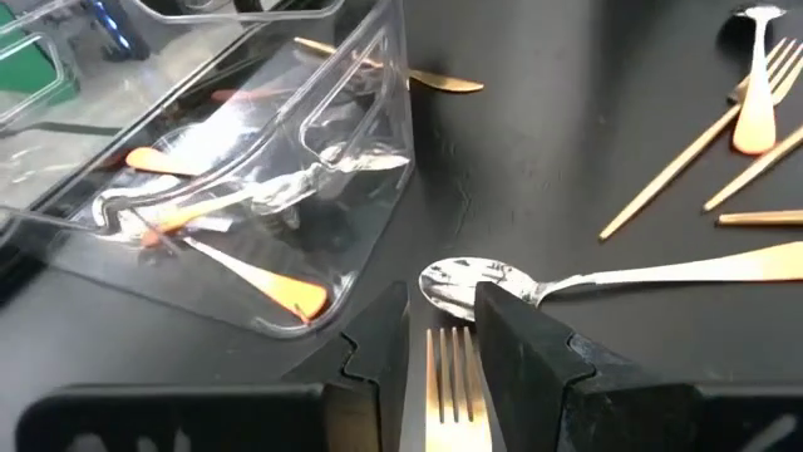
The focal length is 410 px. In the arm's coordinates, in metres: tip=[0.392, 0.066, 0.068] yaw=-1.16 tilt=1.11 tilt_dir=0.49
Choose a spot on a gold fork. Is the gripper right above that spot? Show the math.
Gold fork: pixel (448, 374)
Going straight down, the gripper lands at: (461, 394)
Offset right in the image ≈ -0.004 m
Offset up in the image ≈ 0.008 m
Image right, in the arm's axes = (cos(yaw), sin(yaw)) = (cos(-1.16), sin(-1.16)) = (0.399, -0.917)
Image up, in the arm's axes = (-sin(yaw), cos(yaw)) = (0.917, 0.399)
Move = offset right × image right + offset up × image up = -0.004 × (0.399, -0.917) + 0.008 × (0.917, 0.399) = (0.006, 0.007) m
Target = tip + move = (0.392, 0.066) + (0.006, 0.007) = (0.398, 0.073) m
Length of the move = √(0.006² + 0.007²) = 0.009 m
Lined up (within 0.02 m)? 0.009 < 0.02, so yes
